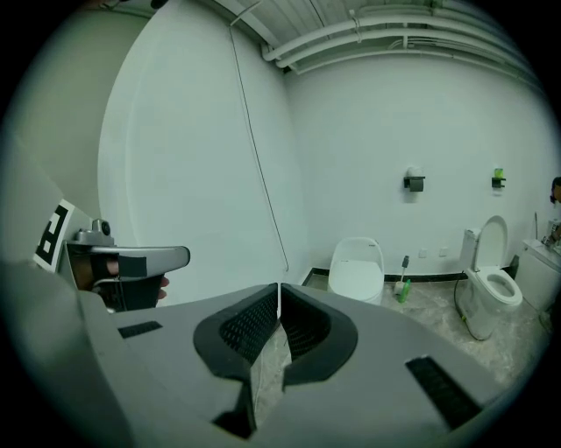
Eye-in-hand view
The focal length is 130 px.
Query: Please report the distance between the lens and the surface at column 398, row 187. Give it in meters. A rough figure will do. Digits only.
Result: 0.98
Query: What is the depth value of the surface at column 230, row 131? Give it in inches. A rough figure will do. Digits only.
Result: 26
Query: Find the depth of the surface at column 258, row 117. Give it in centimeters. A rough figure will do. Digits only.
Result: 85
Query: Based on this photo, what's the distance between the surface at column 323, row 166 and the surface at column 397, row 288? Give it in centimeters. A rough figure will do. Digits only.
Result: 147
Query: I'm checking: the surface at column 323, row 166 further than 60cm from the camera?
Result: Yes.
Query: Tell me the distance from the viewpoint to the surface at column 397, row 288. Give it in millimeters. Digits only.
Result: 976
